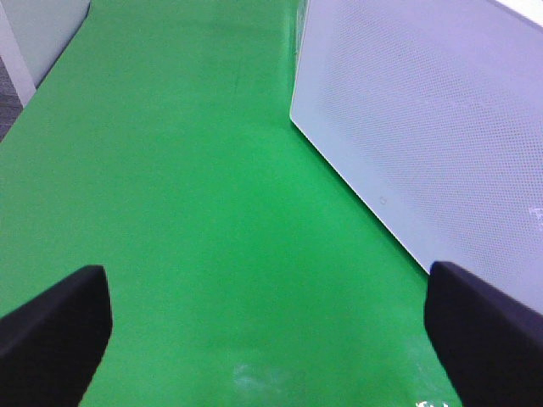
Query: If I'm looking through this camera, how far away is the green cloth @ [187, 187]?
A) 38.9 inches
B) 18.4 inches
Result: B) 18.4 inches
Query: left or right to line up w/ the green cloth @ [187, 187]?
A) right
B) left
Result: B) left
